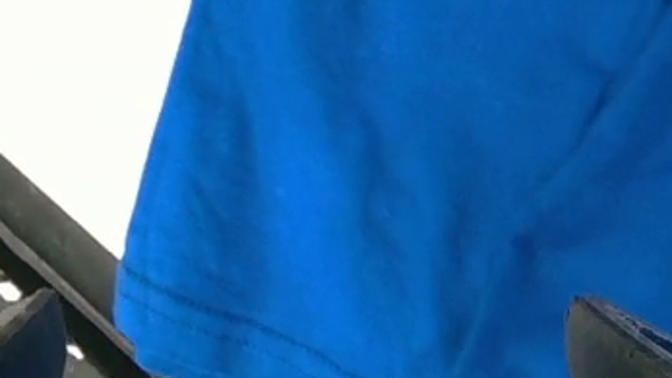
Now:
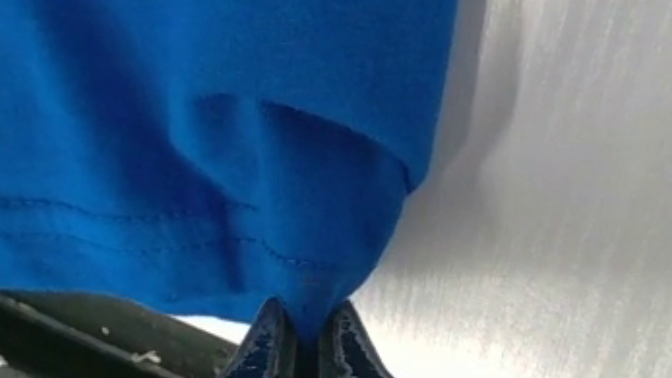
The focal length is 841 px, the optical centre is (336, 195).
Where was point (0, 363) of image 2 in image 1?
out of view
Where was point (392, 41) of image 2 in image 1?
out of view
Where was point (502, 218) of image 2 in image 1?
out of view
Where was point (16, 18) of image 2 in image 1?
out of view
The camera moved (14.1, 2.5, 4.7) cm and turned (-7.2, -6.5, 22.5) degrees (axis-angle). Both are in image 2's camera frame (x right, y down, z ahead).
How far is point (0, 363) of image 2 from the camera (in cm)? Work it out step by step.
In image 1: out of view, so can't triangulate
Depth ≈ 22.7 cm
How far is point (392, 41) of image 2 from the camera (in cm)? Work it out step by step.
In image 1: out of view, so can't triangulate
Depth ≈ 12.2 cm
